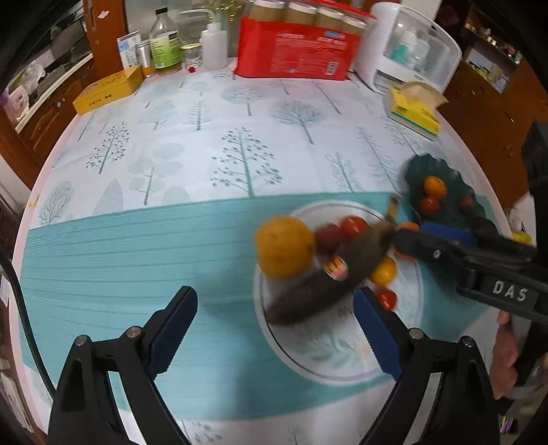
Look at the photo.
[INFO] the point at (263, 348) distance from viewpoint: 16.6 centimeters.
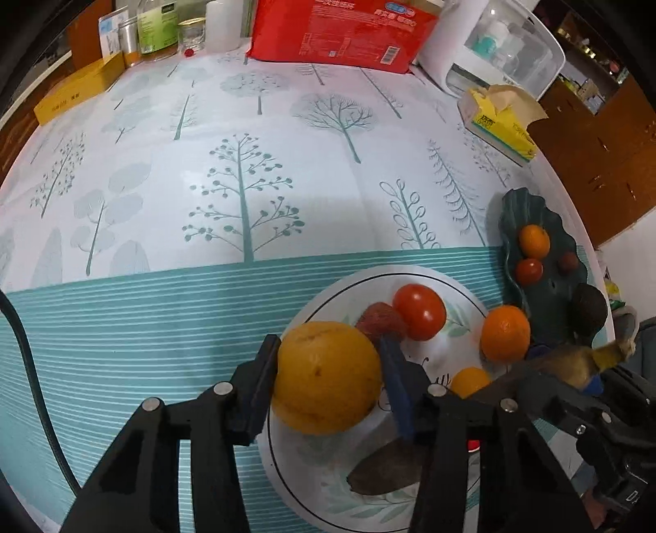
[INFO] the point at (268, 466) distance from viewpoint: 10.9 centimeters.
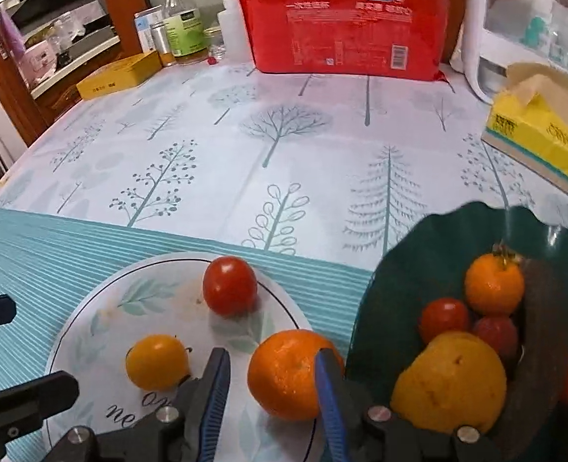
[INFO] the point at (86, 199) distance from viewpoint: 27.5 centimeters.
